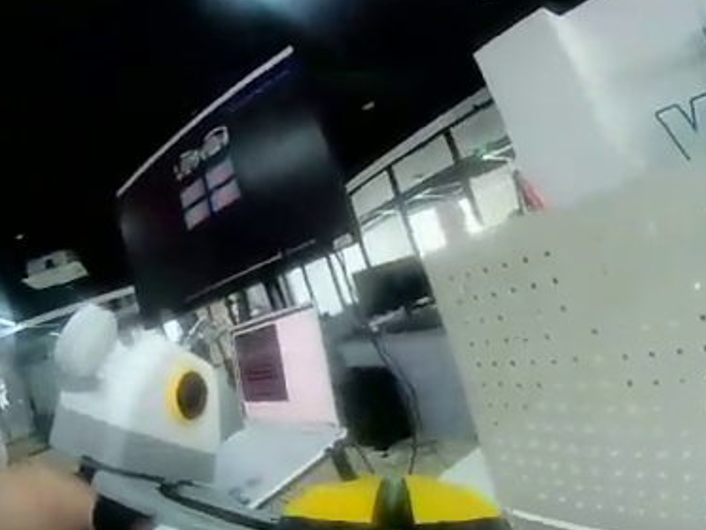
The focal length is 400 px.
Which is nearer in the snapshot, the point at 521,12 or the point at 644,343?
the point at 644,343

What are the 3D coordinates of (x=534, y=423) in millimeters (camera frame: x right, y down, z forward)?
(194, 170, 376)

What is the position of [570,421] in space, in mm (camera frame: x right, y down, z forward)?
(215, 155, 335)

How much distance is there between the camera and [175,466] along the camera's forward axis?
0.485 ft

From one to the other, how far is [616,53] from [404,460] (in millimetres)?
3111

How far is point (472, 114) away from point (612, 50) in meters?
1.81

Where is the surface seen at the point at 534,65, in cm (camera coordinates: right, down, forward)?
(124.1, -143.5, 236.6)

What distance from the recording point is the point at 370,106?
3559 millimetres

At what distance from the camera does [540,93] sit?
2397 mm

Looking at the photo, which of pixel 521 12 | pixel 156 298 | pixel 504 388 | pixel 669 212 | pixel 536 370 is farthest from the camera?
pixel 521 12

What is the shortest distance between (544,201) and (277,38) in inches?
84.01

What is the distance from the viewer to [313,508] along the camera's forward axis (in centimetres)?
8.0

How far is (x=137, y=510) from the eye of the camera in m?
0.10

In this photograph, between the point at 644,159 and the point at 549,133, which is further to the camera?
the point at 549,133

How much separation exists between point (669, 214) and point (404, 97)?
3580 millimetres

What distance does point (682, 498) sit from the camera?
0.23 meters

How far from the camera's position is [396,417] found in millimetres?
2519

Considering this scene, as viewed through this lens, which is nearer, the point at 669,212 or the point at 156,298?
the point at 669,212

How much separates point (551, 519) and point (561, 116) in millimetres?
2623

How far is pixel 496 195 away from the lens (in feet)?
12.36

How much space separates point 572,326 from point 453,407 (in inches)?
88.63

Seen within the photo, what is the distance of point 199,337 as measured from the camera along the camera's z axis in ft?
15.29

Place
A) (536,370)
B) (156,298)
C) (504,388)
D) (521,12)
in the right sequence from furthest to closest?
(521,12) > (156,298) > (504,388) > (536,370)
